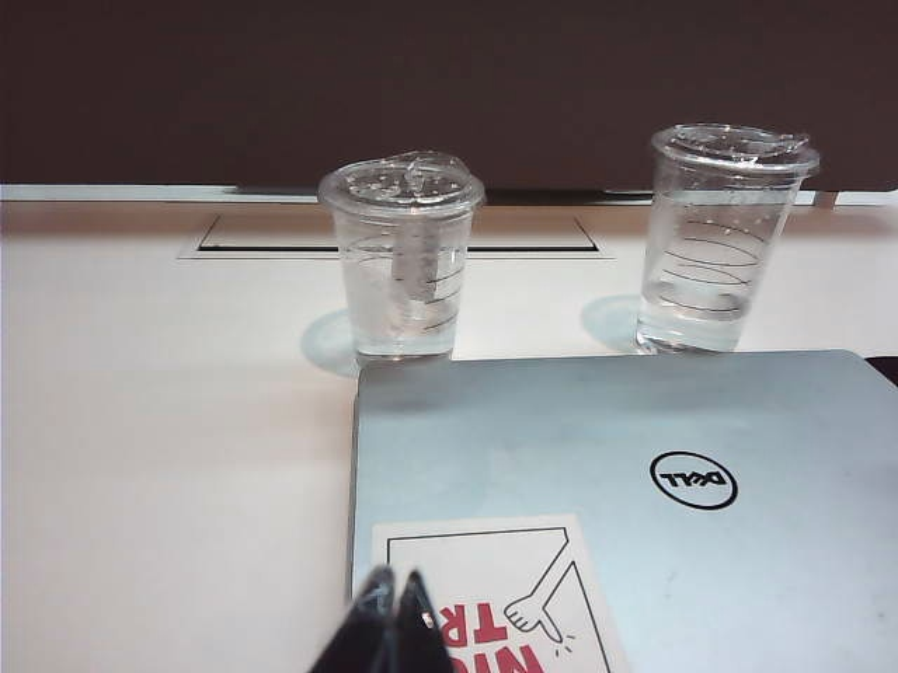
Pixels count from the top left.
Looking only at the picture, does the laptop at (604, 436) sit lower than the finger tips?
no
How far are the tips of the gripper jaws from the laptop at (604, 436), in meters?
0.260
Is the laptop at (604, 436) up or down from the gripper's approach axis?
down
